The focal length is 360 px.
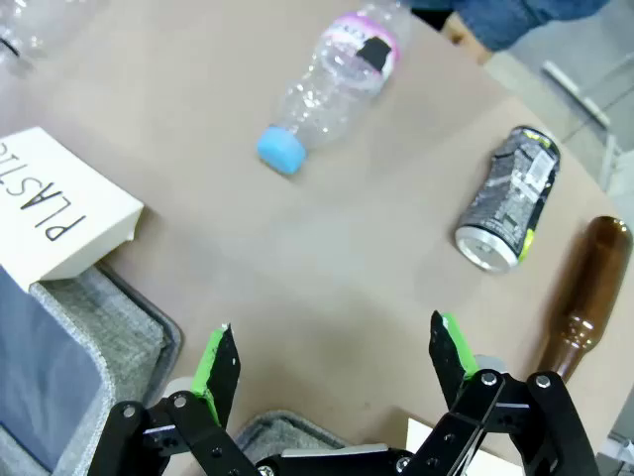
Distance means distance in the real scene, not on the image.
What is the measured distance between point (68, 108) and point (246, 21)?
17.1 centimetres

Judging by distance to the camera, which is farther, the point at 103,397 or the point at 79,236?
the point at 79,236

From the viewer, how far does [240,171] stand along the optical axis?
0.254m

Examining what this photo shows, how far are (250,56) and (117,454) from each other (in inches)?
11.14

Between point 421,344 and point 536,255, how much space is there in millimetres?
132

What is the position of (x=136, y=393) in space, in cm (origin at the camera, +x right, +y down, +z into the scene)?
(-9.9, 8.2, 17.1)

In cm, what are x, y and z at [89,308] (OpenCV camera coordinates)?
(-12.5, 3.5, 17.0)

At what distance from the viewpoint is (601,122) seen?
1410mm

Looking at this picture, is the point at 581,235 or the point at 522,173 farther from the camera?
the point at 581,235

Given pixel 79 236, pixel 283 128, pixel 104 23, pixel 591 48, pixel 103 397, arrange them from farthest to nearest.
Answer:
pixel 591 48
pixel 104 23
pixel 283 128
pixel 79 236
pixel 103 397

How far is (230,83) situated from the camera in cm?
26.0

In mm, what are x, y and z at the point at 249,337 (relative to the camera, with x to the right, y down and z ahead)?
(-47, 65, 243)

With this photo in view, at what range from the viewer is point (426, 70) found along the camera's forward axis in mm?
281

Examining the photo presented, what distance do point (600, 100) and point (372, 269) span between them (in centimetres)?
187.8

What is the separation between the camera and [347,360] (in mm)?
250

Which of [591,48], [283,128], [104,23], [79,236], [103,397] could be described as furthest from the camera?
[591,48]

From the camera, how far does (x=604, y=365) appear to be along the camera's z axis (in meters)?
0.278

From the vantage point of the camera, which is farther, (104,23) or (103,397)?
(104,23)

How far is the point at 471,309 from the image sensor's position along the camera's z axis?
0.866ft

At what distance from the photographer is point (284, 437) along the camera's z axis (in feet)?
0.741

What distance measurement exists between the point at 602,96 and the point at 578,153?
1.136 ft

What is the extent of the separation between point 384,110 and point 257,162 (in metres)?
0.109

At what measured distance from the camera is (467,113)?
0.281 metres
